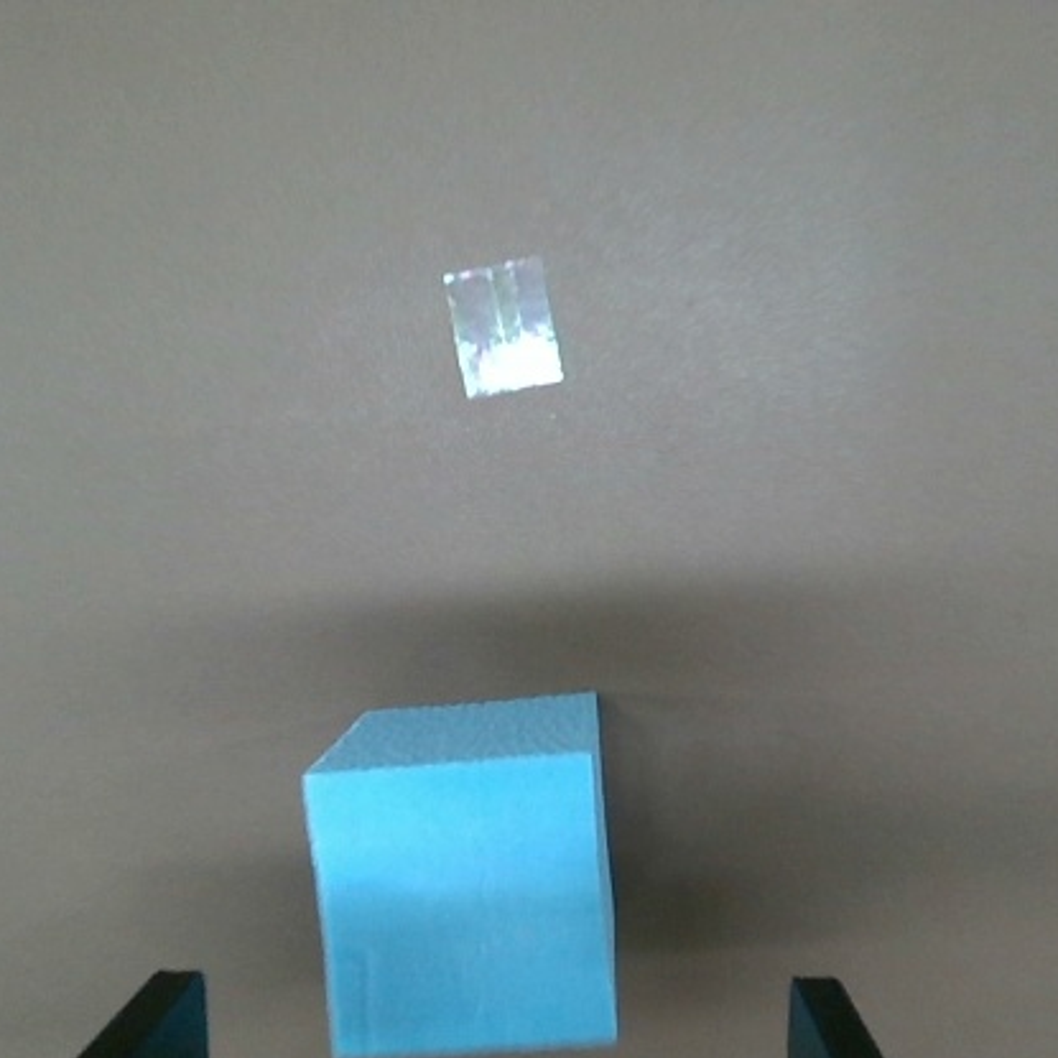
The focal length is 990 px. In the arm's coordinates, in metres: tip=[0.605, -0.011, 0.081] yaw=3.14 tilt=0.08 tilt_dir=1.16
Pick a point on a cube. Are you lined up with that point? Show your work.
Cube: pixel (467, 880)
Spot straight below the gripper: (513, 931)
Offset right in the picture ≈ -0.008 m
Offset up in the picture ≈ 0.010 m
Picture right, in the arm's axes = (cos(yaw), sin(yaw)) = (cos(3.14), sin(3.14)) = (-1.000, 0.002)
Picture up, in the arm's axes = (-sin(yaw), cos(yaw)) = (-0.002, -1.000)
Move = offset right * picture right + offset up * picture up = -0.008 * (-1.000, 0.002) + 0.010 * (-0.002, -1.000) = (0.008, -0.010) m
New position = tip + move = (0.605, -0.011) + (0.008, -0.010) = (0.613, -0.021) m
Length of the move = sqrt(0.008^2 + (-0.010)^2) = 0.013 m
Lined up (within 0.02 m)? 0.013 < 0.02, so yes
